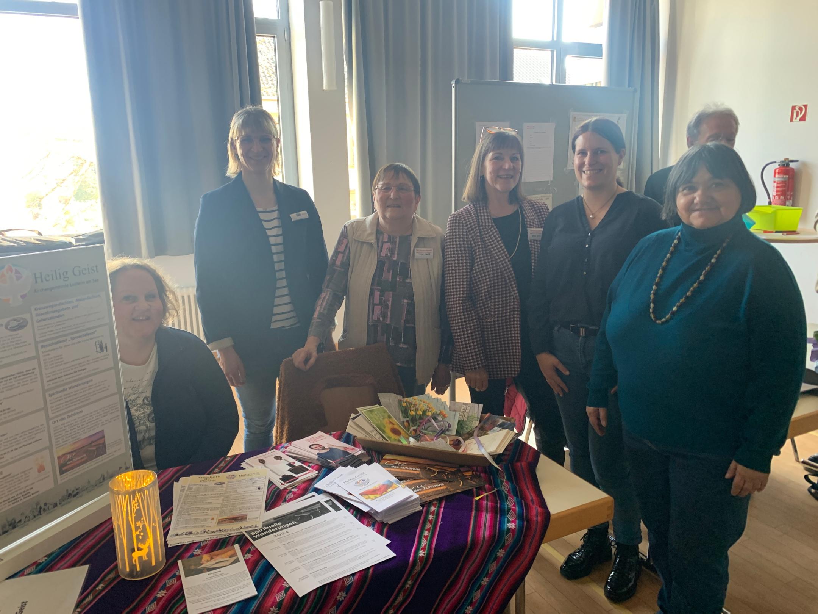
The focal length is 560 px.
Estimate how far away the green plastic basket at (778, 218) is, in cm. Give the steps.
Endpoints: (747, 215), (799, 219)
Real size ≈ 24.1 cm
Apparent size = √((799 − 747)² + (219 − 215)²) = 52 px
Depth = focal length × real size / apparent size = 560 × 24.1 / 52 = 259.5 cm
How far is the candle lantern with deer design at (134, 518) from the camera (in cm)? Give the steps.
Endpoints: (131, 471), (143, 578)
Real size ≈ 18.3 cm
Apparent size = √((143 − 131)² + (578 − 471)²) = 108 px
Depth = focal length × real size / apparent size = 560 × 18.3 / 108 = 94.9 cm
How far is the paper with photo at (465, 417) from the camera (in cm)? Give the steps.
Endpoints: (465, 402), (465, 438)
Real size ≈ 9.1 cm
Apparent size = 438 − 402 = 36 px
Depth = focal length × real size / apparent size = 560 × 9.1 / 36 = 141.6 cm
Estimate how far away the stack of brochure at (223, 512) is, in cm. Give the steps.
Endpoints: (172, 512), (265, 501)
Real size ≈ 18.9 cm
Apparent size = √((265 − 172)² + (512 − 501)²) = 94 px
Depth = focal length × real size / apparent size = 560 × 18.9 / 94 = 112.6 cm
